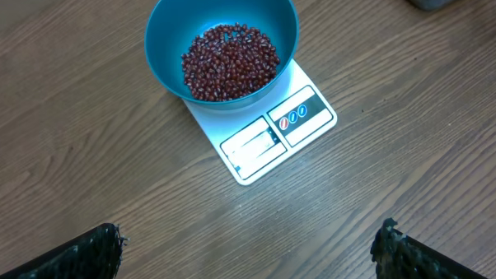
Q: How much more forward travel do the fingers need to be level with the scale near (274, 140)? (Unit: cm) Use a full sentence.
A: The forward offset of the scale near (274, 140) from the gripper's fingertips along the gripper's axis is 24 cm.
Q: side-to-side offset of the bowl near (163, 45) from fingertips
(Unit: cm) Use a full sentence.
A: With respect to the gripper tips, the lateral displacement of the bowl near (163, 45) is 10 cm left.
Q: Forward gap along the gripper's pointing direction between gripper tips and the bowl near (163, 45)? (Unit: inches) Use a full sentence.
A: Along where the gripper points, the separation between its tips and the bowl near (163, 45) is 11 in.
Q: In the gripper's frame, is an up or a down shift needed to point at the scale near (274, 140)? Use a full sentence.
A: In the tool frame, pointing straight at the scale near (274, 140) requires the gripper to move down.
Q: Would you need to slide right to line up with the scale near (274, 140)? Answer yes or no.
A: yes
